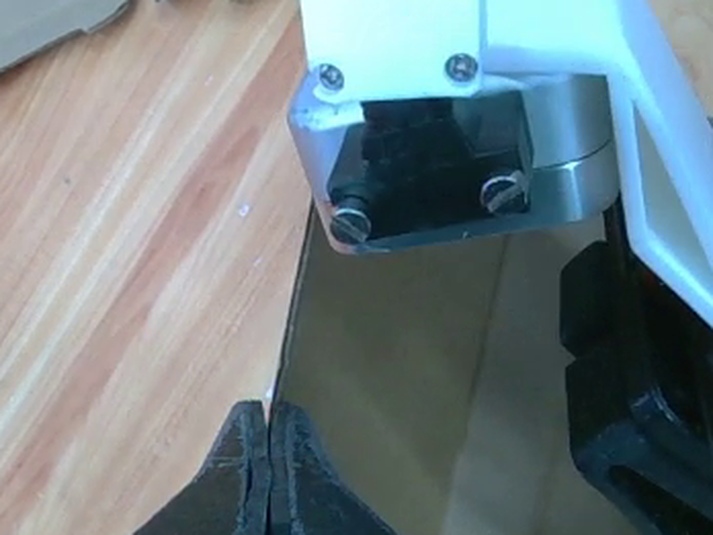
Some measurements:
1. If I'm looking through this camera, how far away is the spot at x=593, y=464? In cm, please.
about 12.7 centimeters
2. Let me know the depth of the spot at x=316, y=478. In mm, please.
about 108 millimeters
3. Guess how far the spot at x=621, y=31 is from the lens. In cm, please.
about 10.4 centimeters
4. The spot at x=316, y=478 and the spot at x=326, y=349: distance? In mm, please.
about 68 millimeters
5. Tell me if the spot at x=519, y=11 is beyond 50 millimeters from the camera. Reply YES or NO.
YES
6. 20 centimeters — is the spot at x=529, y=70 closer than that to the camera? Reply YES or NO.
YES
